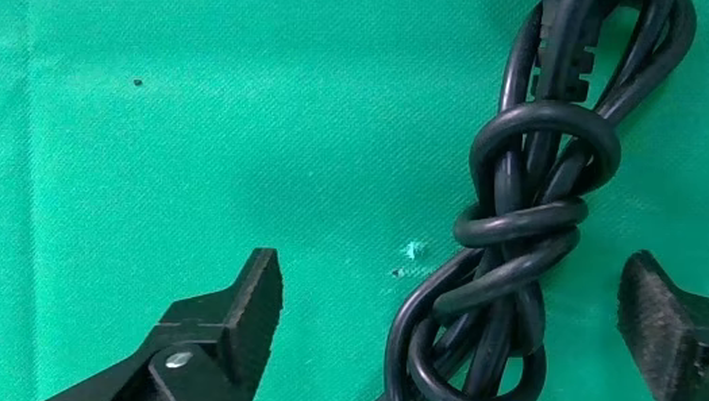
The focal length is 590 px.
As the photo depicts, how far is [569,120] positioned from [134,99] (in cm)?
15.0

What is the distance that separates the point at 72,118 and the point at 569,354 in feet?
0.62

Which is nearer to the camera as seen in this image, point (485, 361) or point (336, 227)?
point (485, 361)

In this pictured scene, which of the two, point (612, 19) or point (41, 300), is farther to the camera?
point (41, 300)

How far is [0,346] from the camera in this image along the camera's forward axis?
0.23m

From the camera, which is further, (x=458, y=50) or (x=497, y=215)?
(x=458, y=50)

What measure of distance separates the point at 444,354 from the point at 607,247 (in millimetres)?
62

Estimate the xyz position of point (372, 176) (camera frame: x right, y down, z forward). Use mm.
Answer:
(6, -8, 191)

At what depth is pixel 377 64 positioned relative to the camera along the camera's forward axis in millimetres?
188

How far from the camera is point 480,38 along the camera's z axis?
180 millimetres

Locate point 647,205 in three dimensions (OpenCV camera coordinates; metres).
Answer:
(0.088, 0.001, 0.168)

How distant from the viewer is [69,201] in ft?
0.73

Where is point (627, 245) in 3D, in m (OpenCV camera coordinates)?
(0.083, 0.013, 0.171)

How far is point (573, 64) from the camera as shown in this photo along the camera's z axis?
5.34 inches

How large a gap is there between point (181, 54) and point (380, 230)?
89 millimetres

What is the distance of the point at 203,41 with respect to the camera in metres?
0.20

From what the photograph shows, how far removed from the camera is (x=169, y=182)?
211 millimetres

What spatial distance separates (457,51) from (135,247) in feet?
0.43

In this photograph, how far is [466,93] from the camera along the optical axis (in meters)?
0.18

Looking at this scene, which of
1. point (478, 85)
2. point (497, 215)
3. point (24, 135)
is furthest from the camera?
point (24, 135)

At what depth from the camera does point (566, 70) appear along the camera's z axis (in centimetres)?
13.4

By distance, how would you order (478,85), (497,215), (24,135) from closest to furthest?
1. (497,215)
2. (478,85)
3. (24,135)

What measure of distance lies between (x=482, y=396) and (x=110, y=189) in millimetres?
148
